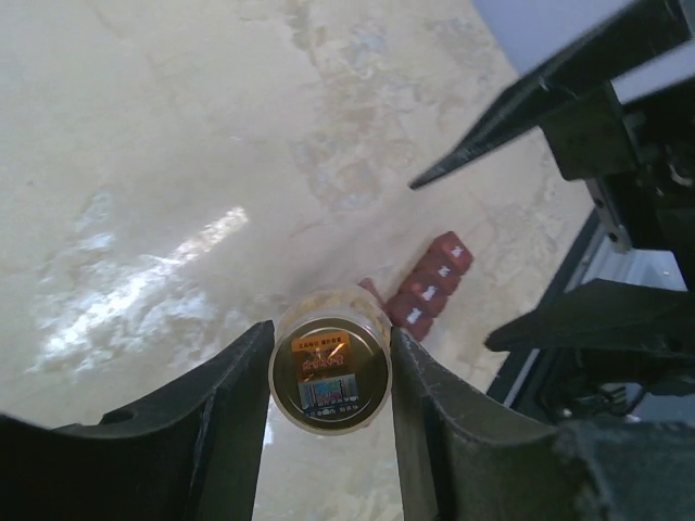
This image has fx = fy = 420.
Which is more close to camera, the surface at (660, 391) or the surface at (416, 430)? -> The surface at (416, 430).
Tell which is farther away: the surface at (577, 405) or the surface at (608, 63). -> The surface at (577, 405).
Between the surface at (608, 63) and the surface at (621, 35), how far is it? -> Approx. 1.0 cm.
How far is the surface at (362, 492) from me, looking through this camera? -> Approx. 32.3 cm.
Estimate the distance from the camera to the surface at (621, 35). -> Approx. 14.4 cm.
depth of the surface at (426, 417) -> Approx. 7.8 cm.
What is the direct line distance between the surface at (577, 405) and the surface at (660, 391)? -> Approx. 8.3 cm.
